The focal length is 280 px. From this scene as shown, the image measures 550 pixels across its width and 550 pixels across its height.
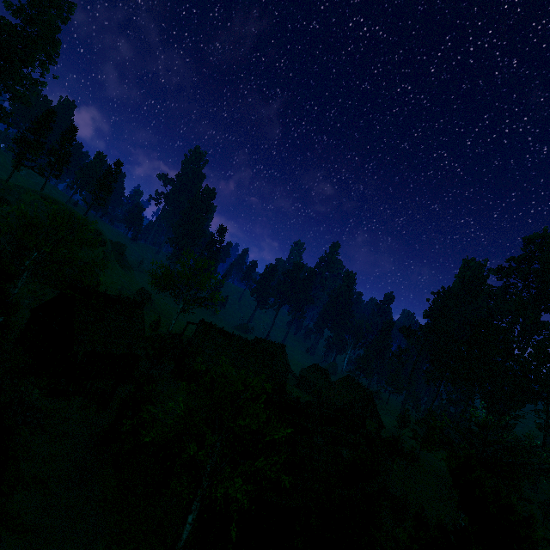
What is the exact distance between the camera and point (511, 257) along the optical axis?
77.8 meters

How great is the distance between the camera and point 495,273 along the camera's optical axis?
79250 mm

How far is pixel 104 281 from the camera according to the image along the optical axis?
5984 centimetres

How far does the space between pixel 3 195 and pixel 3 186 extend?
180 centimetres

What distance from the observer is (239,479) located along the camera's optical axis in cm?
1124

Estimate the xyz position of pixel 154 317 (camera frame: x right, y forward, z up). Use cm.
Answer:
(-2651, 6038, -934)

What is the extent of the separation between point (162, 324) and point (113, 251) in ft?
92.6

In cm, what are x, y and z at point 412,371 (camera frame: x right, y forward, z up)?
(3635, 7294, -2564)

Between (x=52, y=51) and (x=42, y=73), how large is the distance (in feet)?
16.5

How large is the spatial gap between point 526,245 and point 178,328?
311 feet

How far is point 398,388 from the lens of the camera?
78188mm

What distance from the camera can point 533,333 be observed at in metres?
68.2

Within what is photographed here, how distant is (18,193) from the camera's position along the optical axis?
5072cm

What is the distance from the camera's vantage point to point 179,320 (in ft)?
233

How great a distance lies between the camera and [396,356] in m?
77.1

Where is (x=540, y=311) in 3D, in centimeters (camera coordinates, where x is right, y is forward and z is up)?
(6643, 6869, -912)

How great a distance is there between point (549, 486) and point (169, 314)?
89717 mm
